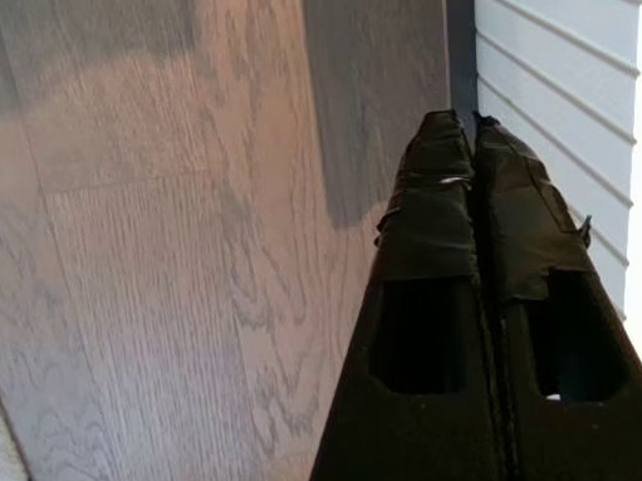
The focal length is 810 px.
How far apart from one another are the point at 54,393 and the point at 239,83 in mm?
322

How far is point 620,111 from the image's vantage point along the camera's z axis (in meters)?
0.239

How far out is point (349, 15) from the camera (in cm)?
62.6

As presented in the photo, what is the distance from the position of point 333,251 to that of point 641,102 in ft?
1.654

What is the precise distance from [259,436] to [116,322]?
18.7cm

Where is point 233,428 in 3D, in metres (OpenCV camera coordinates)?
(-0.082, 0.178, 0.793)

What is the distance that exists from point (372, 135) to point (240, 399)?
11.18 inches

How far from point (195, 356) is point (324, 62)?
0.291m

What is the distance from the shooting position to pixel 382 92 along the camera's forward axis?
0.659 metres

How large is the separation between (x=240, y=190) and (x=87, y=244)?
0.429ft

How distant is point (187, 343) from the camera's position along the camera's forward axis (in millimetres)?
739

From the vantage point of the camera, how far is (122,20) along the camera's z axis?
1.982 ft

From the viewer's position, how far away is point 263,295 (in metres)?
0.731

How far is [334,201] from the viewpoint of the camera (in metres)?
0.699

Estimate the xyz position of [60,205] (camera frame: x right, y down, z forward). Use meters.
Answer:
(-0.205, -0.029, 0.661)

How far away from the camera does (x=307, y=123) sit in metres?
0.663

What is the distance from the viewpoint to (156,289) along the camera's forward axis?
27.94 inches

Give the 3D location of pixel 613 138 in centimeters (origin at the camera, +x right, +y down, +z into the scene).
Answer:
(9.2, -3.2, 24.6)
